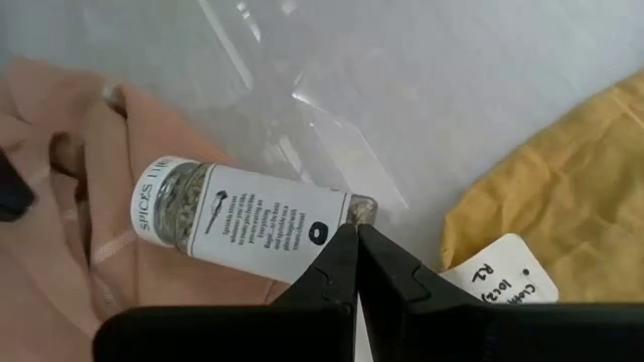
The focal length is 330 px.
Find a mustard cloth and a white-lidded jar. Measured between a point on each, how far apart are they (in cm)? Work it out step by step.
Mustard cloth: pixel (559, 196), depth ~ 14.6 cm
White-lidded jar: pixel (254, 221), depth ~ 13.4 cm
Offset in the image plane ~ 13.6 cm
Depth offset = 14.6 - 13.4 = 1.2 cm
Total distance = sqrt(offset in the image plane**2 + depth offset**2) = sqrt(13.6**2 + 1.2**2) = 13.7 cm
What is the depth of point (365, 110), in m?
0.182
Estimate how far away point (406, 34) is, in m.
0.183
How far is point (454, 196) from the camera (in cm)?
16.3
